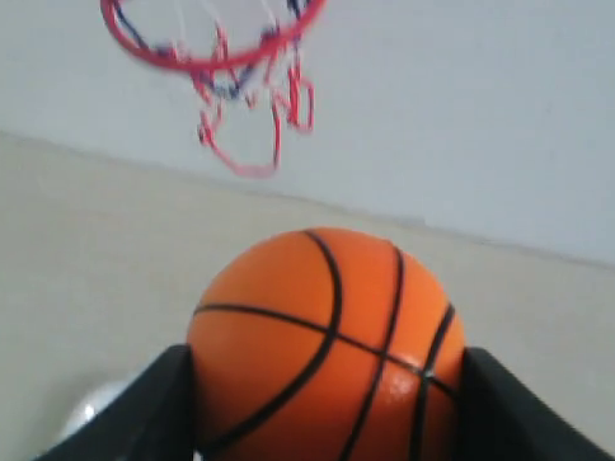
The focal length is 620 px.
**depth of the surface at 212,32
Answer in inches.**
14 in

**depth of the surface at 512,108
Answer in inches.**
14 in

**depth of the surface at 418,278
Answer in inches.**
4 in

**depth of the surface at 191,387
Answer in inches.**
4 in

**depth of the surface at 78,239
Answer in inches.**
20 in

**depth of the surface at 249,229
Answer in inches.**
19 in

